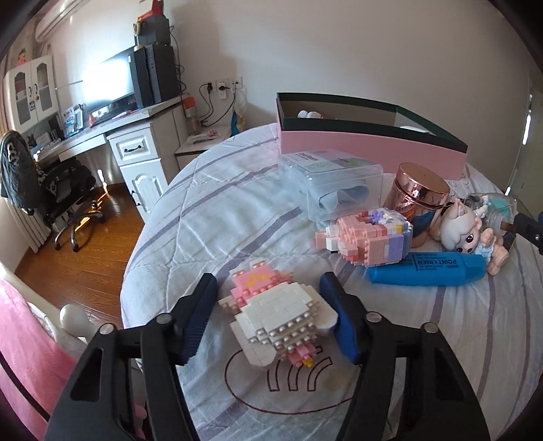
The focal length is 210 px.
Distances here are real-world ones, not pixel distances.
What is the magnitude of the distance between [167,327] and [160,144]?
3.492ft

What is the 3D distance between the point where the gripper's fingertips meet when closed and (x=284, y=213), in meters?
0.055

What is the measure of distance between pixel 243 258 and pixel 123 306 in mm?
96

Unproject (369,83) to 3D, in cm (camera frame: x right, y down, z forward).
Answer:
(70.0, -95.3, 106.0)

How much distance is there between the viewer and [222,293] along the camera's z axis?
112mm

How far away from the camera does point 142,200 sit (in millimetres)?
1082

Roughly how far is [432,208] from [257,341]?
0.141 meters

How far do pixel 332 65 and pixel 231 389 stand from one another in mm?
1505

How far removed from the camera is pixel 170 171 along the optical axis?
1.036 metres

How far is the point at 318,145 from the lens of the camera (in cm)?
20.5

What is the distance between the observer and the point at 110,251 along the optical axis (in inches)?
42.97

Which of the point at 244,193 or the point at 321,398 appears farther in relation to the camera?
the point at 244,193

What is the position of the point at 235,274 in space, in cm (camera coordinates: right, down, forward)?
(-1.9, 3.1, 12.1)

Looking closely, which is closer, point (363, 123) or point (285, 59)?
point (363, 123)

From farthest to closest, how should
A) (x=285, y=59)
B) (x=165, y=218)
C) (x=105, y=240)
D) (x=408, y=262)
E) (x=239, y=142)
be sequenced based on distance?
(x=105, y=240)
(x=285, y=59)
(x=239, y=142)
(x=165, y=218)
(x=408, y=262)

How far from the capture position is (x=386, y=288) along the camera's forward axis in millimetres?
108

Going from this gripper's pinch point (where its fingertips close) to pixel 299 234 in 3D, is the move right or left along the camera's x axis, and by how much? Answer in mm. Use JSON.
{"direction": "right", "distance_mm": 23}

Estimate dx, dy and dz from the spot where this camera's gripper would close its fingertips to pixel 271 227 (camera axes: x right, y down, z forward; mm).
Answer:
(4, -31, 21)

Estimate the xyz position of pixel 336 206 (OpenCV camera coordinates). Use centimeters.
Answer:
(4.7, -1.1, 13.5)

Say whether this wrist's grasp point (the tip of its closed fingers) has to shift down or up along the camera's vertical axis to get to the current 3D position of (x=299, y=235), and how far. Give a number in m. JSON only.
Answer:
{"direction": "up", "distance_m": 0.026}

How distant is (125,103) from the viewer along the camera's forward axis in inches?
41.14

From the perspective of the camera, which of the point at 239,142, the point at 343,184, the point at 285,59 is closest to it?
the point at 343,184

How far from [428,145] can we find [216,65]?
1.344 metres

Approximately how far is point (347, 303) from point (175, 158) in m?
1.200

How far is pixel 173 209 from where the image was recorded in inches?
6.89

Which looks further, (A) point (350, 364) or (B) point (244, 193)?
(B) point (244, 193)

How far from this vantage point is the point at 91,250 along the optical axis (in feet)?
3.604
